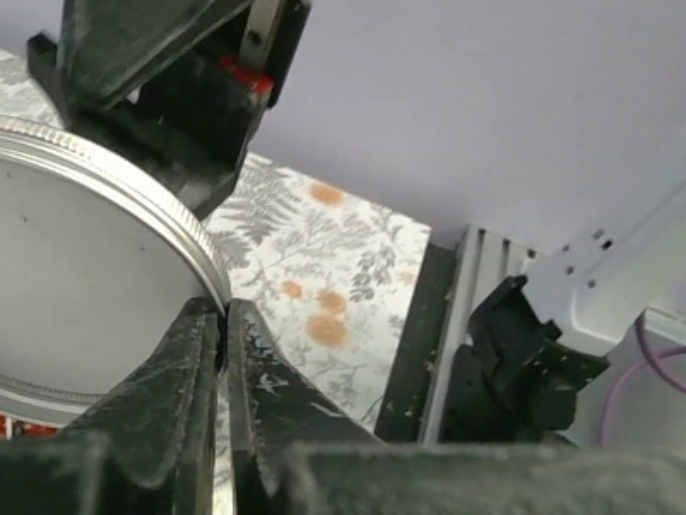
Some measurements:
1. please estimate depth for point (223, 132)
(in cm) Spell it out.
Twenty-six centimetres.
2. If I drew a straight line from point (206, 274) to point (450, 40), how long would it be (cm)? Spell it out.
Sixty-nine centimetres.
3. Tell me how far into the scene point (137, 437) sits, measured from the camera. (in cm) Spell it out.
Eight centimetres.
4. How much distance separates the camera from point (450, 40) (cm)? Spell it out.
Seventy-seven centimetres.
